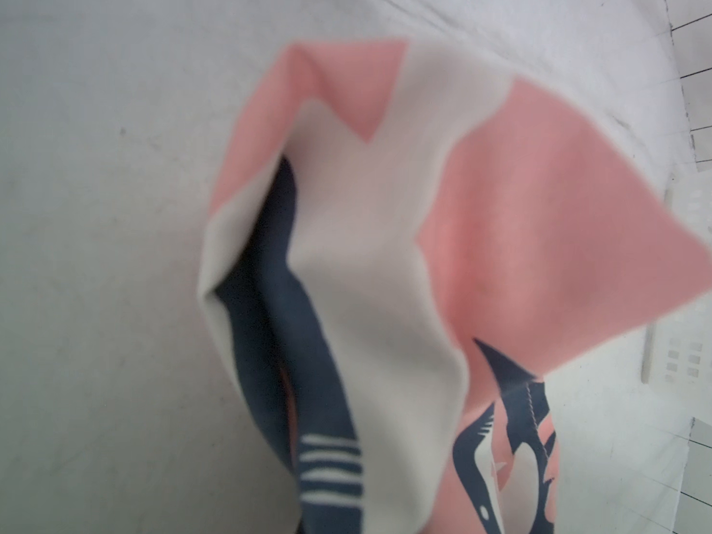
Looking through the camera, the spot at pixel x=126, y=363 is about 6.1 cm away.
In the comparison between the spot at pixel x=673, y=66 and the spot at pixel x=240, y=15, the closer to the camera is the spot at pixel x=240, y=15.
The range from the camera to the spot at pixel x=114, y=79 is 5.8 cm.
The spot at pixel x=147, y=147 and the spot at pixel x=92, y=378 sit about 4.3 cm from each other.
